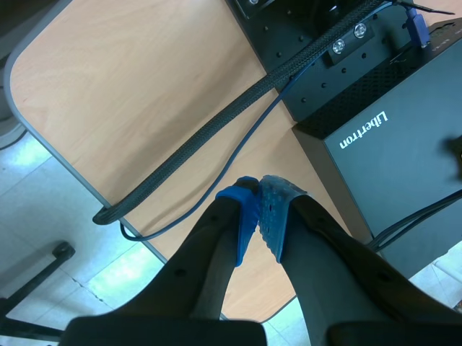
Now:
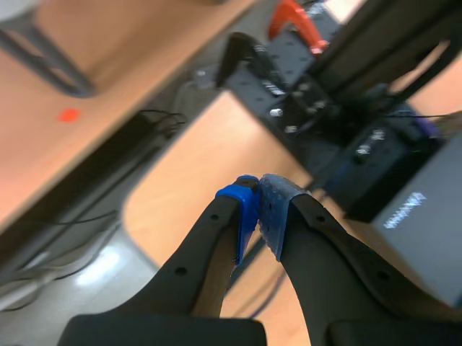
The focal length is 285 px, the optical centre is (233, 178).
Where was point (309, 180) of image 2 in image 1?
[262, 76]
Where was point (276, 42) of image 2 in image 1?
out of view
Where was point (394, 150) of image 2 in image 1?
[373, 55]
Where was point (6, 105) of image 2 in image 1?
out of view
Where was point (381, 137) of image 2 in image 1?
[360, 34]
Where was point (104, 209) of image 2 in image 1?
hidden
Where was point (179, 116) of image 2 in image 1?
out of view
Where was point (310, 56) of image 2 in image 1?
out of view
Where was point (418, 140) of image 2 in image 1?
[404, 48]
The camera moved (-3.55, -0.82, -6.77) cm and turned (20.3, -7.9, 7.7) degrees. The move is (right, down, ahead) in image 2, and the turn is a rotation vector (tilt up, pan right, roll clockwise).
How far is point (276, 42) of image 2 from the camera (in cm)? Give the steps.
Match in image 1: out of view, so can't triangulate
Depth ≈ 40.5 cm
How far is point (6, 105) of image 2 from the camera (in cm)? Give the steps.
Match in image 1: out of view, so can't triangulate
Depth ≈ 37.7 cm
